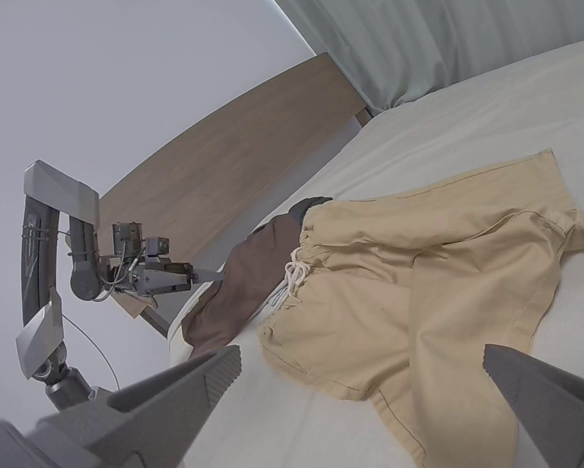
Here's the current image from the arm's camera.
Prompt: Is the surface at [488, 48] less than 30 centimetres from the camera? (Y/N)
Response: N.

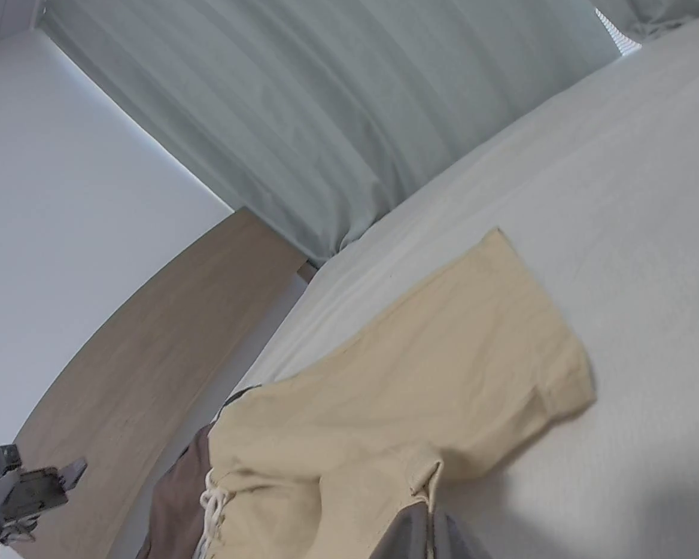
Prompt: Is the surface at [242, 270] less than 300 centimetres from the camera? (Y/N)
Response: Y.

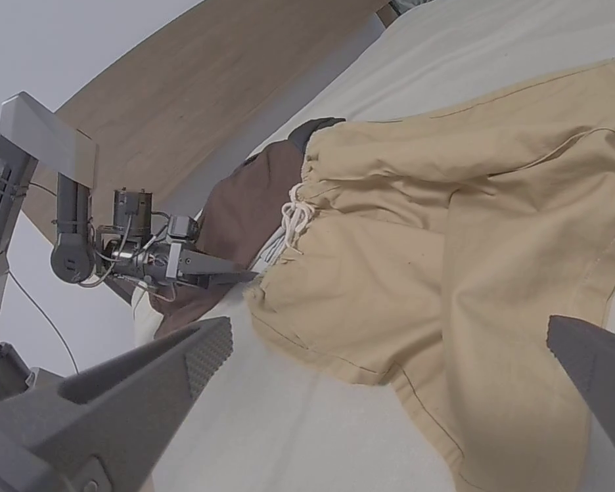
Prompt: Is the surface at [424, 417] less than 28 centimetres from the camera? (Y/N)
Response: Y.

